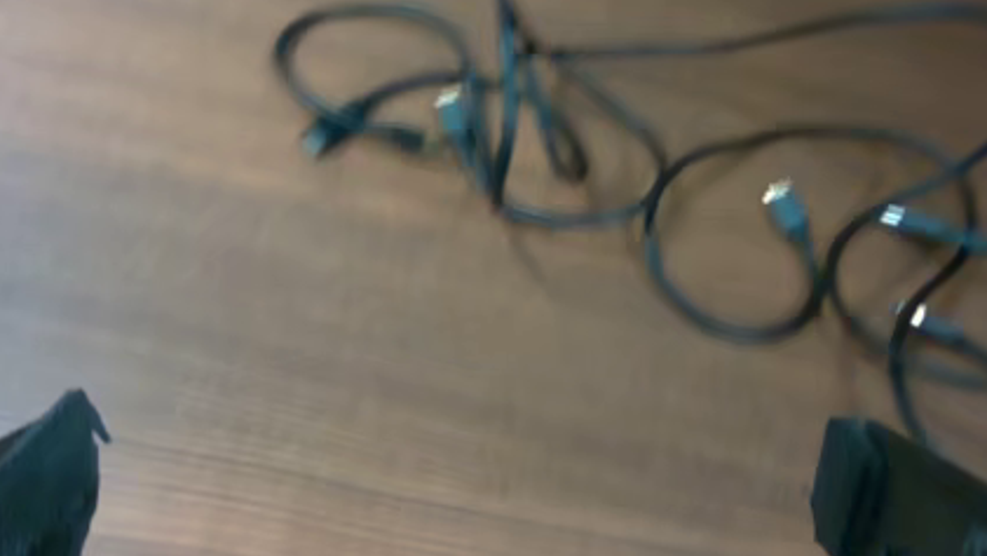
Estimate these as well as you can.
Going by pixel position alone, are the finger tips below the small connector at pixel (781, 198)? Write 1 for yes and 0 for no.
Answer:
1.
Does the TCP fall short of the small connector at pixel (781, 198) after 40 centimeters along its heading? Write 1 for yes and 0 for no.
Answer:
0
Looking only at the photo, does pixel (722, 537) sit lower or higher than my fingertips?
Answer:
Pixel (722, 537) is lower in the photo.
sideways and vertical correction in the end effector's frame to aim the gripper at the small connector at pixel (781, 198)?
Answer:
The in-plane displacement from the gripper axis to the small connector at pixel (781, 198) amounts to 17.1 centimeters to the right and 11.5 centimeters down.
